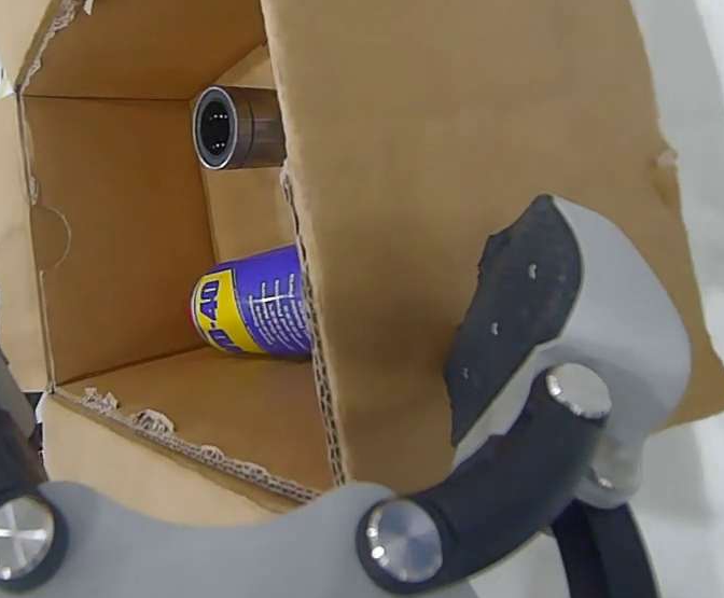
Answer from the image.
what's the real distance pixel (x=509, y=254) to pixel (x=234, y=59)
0.352 m
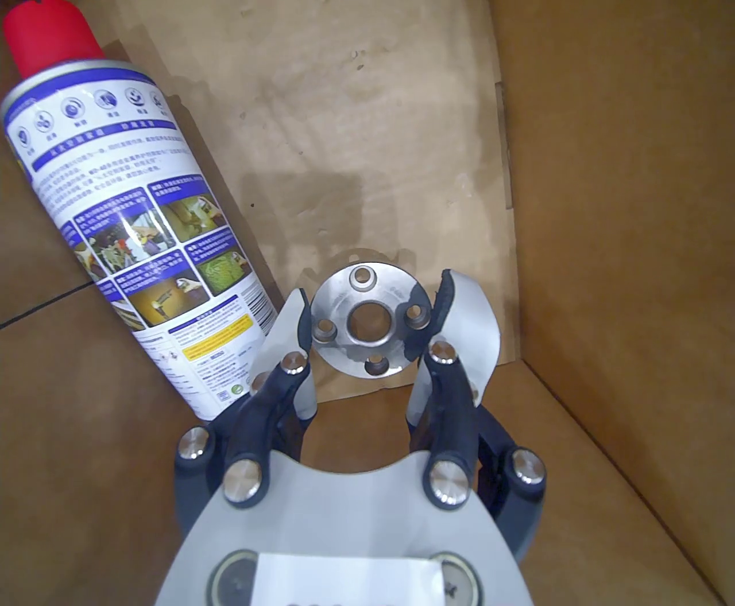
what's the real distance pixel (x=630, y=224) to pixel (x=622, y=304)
0.032 m
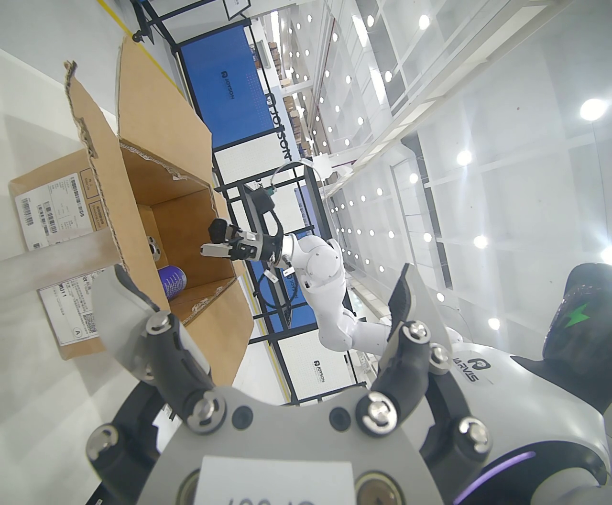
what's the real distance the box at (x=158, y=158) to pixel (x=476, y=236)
4.129 m
